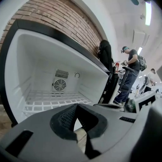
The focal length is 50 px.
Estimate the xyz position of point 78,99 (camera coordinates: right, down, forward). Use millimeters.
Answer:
(-18, 118, 288)

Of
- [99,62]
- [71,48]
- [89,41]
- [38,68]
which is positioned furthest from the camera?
[89,41]

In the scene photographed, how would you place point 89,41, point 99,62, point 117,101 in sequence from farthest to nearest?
point 117,101
point 89,41
point 99,62

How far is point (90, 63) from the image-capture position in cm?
13.9

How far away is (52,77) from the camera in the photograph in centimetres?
26.7

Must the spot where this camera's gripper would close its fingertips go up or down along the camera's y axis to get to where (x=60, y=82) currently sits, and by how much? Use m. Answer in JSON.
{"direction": "up", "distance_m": 0.039}

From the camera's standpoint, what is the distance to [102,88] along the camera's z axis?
28.2cm

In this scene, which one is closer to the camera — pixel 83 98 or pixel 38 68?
pixel 38 68

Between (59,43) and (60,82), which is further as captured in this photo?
(60,82)

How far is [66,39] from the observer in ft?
0.24

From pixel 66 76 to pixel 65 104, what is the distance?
194 mm

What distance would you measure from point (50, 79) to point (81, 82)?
0.24 meters

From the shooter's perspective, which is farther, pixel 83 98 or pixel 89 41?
pixel 89 41

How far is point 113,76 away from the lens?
258 millimetres

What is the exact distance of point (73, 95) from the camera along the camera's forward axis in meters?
0.33

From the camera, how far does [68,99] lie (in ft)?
0.84

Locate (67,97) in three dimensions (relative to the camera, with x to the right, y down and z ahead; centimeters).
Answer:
(-8.4, 10.1, 27.8)

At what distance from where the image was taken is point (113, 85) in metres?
0.26

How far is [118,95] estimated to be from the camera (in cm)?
110.8

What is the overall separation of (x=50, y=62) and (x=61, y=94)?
21.5cm

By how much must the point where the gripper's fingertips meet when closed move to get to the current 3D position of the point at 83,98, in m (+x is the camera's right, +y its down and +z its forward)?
(0.020, 0.072, 0.215)

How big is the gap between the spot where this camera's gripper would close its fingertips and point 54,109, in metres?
0.06

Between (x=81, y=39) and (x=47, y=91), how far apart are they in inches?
29.30

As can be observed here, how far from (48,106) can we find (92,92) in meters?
0.27

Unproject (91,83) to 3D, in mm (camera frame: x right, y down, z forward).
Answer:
(74, 17, 341)

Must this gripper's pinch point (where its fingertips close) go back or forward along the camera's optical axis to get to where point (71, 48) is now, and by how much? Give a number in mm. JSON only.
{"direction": "back", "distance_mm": 24}

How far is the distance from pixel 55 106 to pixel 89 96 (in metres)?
0.24
